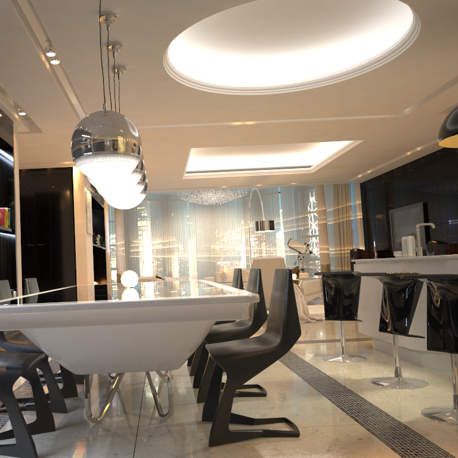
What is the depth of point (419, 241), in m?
4.944
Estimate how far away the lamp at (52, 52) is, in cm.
440.3
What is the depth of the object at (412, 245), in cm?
510.6
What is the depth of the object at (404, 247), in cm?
521.2
